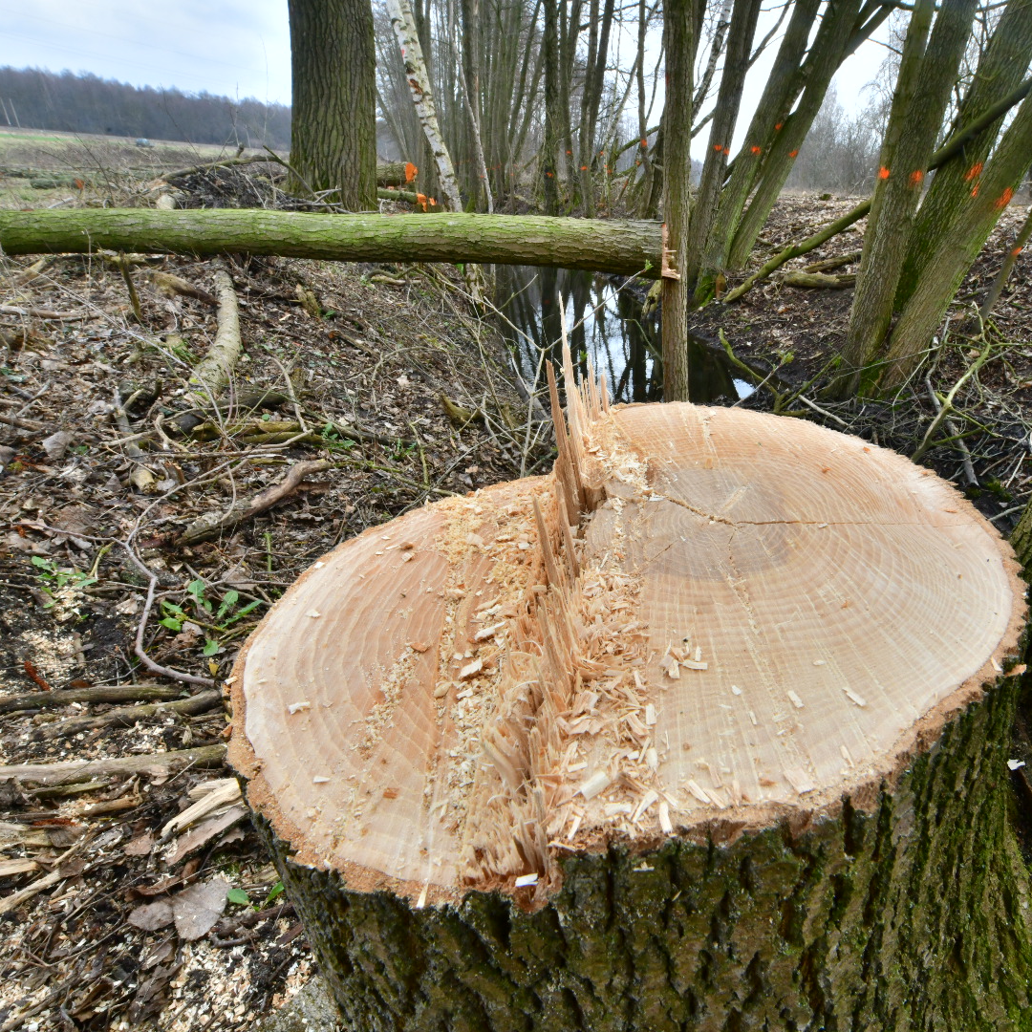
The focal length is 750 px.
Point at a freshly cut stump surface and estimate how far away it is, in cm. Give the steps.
Location: (622, 655)
Edge pixels: (238, 760), (1006, 549)
Span in the image = √((1006 - 238)² + (760 - 549)²) = 796 px
Real span ≈ 59.0 cm
Depth = focal length · real span / span in the image = 750 · 59.0 / 796 = 55.6 cm
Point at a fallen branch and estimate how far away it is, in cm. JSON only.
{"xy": [25, 702], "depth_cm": 90.0}
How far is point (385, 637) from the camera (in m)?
0.607
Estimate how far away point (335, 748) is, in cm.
53.8
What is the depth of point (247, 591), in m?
1.160
